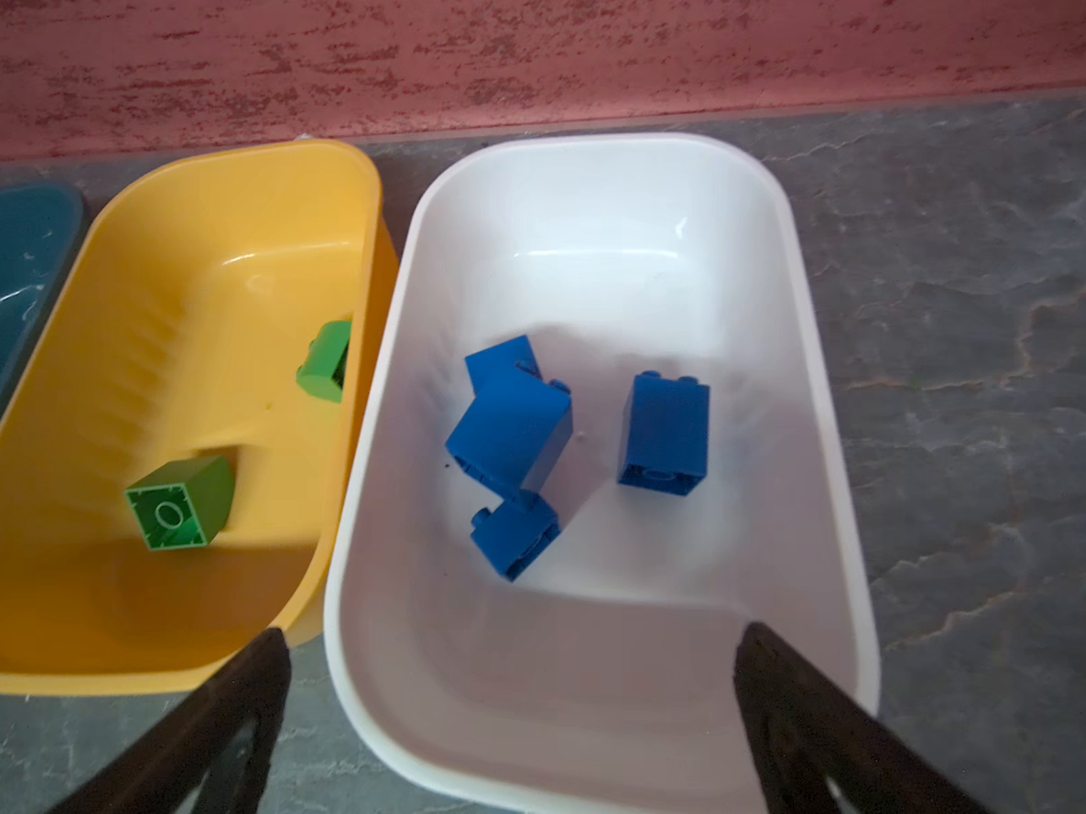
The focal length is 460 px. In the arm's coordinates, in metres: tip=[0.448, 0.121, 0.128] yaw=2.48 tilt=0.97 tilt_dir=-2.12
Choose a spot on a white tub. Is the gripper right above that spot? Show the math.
White tub: at (543, 693)
Where the gripper would land: (544, 657)
Offset right in the picture ~ -0.001 m
Offset up in the picture ~ -0.012 m
Picture right, in the arm's axes = (cos(yaw), sin(yaw)) = (cos(2.48), sin(2.48)) = (-0.789, 0.614)
Picture up, in the arm's axes = (-sin(yaw), cos(yaw)) = (-0.614, -0.789)
Move = offset right * picture right + offset up * picture up = -0.001 * (-0.789, 0.614) + (-0.012) * (-0.614, -0.789) = (0.008, 0.009) m
New position = tip + move = (0.448, 0.121) + (0.008, 0.009) = (0.456, 0.130) m
Distance to move = sqrt(0.008**2 + 0.009**2) = 0.012 m
Lined up (within 0.02 m)? 0.012 < 0.02, so yes
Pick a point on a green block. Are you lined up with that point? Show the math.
Green block: at (181, 501)
Where the gripper would land: (544, 657)
Offset right in the picture ~ -0.165 m
Offset up in the picture ~ 0.063 m
Picture right, in the arm's axes = (cos(yaw), sin(yaw)) = (cos(2.48), sin(2.48)) = (-0.789, 0.614)
Picture up, in the arm's axes = (-sin(yaw), cos(yaw)) = (-0.614, -0.789)
Move = offset right * picture right + offset up * picture up = -0.165 * (-0.789, 0.614) + 0.063 * (-0.614, -0.789) = (0.092, -0.151) m
New position = tip + move = (0.448, 0.121) + (0.092, -0.151) = (0.540, -0.030) m
Distance to move = sqrt(0.092**2 + (-0.151)**2) = 0.177 m
Lined up (within 0.02 m)? 0.177 >= 0.02, so no
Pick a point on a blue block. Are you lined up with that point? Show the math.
Blue block: at (665, 419)
Where the gripper would land: (544, 657)
Offset right in the picture ~ 0.057 m
Offset up in the picture ~ 0.081 m
Picture right, in the arm's axes = (cos(yaw), sin(yaw)) = (cos(2.48), sin(2.48)) = (-0.789, 0.614)
Picture up, in the arm's axes = (-sin(yaw), cos(yaw)) = (-0.614, -0.789)
Move = offset right * picture right + offset up * picture up = 0.057 * (-0.789, 0.614) + 0.081 * (-0.614, -0.789) = (-0.095, -0.029) m
New position = tip + move = (0.448, 0.121) + (-0.095, -0.029) = (0.353, 0.092) m
Distance to move = sqrt((-0.095)**2 + (-0.029)**2) = 0.099 m
Lined up (within 0.02 m)? 0.099 >= 0.02, so no
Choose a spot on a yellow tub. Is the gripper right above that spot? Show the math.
Yellow tub: at (239, 249)
Where the gripper would land: (544, 657)
Offset right in the picture ~ -0.185 m
Offset up in the picture ~ 0.221 m
Picture right, in the arm's axes = (cos(yaw), sin(yaw)) = (cos(2.48), sin(2.48)) = (-0.789, 0.614)
Picture up, in the arm's axes = (-sin(yaw), cos(yaw)) = (-0.614, -0.789)
Move = offset right * picture right + offset up * picture up = -0.185 * (-0.789, 0.614) + 0.221 * (-0.614, -0.789) = (0.010, -0.288) m
New position = tip + move = (0.448, 0.121) + (0.010, -0.288) = (0.458, -0.167) m
Distance to move = sqrt(0.010**2 + (-0.288)**2) = 0.288 m
Lined up (within 0.02 m)? 0.288 >= 0.02, so no
